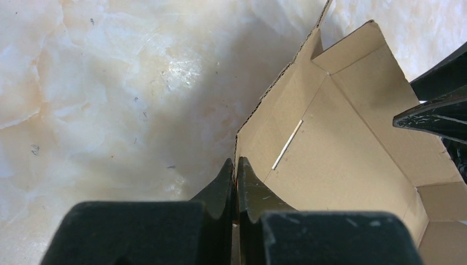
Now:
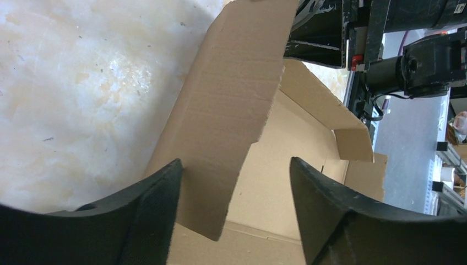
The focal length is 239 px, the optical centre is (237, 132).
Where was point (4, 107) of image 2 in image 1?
[146, 133]
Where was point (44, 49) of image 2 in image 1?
[187, 81]
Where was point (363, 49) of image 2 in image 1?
moved
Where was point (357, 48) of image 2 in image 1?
moved
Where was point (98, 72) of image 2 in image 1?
[224, 107]
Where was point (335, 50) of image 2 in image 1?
moved
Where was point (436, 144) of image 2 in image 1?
out of view
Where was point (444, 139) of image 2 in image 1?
out of view
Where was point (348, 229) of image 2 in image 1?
on the gripper
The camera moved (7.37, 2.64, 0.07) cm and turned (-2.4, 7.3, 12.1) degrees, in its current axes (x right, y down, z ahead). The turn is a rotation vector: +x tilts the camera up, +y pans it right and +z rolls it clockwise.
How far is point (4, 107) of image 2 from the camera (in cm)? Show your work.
In image 1: (146, 133)
Lens distortion: small
Corrected for the turn = (146, 133) rotated by (2.4, -7.3, -12.1) degrees = (111, 146)
Parallax in x = 111 − 4 = 107 px
Pixels from centre = 111 − 237 = -126 px
Depth = (focal length × move right − pixels from centre × move ahead) ÷ parallax = (239 × 7.37 − (-126) × 0.07) ÷ 107 = (1761.43 − (-8.82)) ÷ 107 = 1770.25 ÷ 107 = 16.5 cm
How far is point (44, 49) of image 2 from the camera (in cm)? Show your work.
In image 1: (187, 81)
Lens distortion: small
Corrected for the turn = (187, 81) rotated by (2.4, -7.3, -12.1) degrees = (142, 84)
Parallax in x = 142 − 44 = 98 px
Pixels from centre = 142 − 237 = -95 px
Depth = (focal length × move right − pixels from centre × move ahead) ÷ parallax = (239 × 7.37 − (-95) × 0.07) ÷ 98 = (1761.43 − (-6.65)) ÷ 98 = 1768.08 ÷ 98 = 18.0 cm
